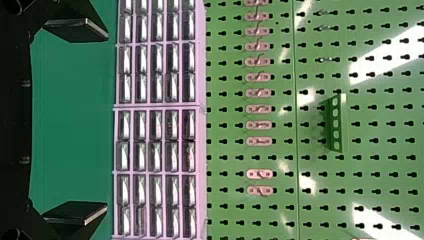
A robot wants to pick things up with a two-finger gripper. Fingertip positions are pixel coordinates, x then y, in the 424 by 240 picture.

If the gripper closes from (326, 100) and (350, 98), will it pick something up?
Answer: No

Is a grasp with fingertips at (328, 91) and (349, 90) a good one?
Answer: No

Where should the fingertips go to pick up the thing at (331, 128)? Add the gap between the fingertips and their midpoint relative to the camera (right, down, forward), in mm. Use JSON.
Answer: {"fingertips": [[326, 124], [351, 128]], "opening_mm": 70, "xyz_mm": [359, 13, 611]}

